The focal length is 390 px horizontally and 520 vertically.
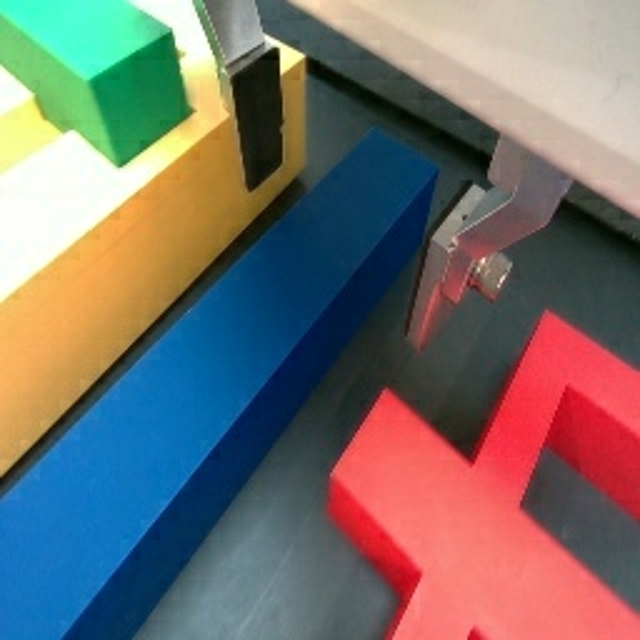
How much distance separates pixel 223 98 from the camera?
0.163 metres

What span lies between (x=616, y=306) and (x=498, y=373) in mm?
73

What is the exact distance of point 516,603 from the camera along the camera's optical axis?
104mm

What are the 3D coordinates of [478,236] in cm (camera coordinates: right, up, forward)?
(4.5, 1.7, 10.6)

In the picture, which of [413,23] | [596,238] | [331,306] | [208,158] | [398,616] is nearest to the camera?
[413,23]

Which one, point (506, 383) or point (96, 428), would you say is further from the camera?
point (506, 383)

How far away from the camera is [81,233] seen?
0.440ft

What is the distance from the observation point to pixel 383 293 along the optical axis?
0.191 m

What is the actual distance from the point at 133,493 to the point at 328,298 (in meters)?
0.078

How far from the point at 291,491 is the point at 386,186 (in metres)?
0.105

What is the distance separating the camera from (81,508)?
0.354 feet

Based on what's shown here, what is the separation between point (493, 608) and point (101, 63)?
177 millimetres

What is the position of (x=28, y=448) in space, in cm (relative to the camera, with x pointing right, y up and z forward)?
(-11.1, -3.8, 15.1)

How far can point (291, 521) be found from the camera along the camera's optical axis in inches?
5.61

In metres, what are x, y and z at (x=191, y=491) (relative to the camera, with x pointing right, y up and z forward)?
(-0.037, -0.039, 0.117)

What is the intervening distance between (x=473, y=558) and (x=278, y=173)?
16.4cm

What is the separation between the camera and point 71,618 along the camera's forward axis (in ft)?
0.314

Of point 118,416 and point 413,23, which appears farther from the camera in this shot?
point 118,416

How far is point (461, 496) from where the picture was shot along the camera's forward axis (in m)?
0.117

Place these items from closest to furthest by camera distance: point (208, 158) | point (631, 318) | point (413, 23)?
point (413, 23) → point (208, 158) → point (631, 318)

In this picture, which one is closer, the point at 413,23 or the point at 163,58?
the point at 413,23

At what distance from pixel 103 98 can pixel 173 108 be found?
0.096ft

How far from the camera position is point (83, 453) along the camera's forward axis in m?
0.115
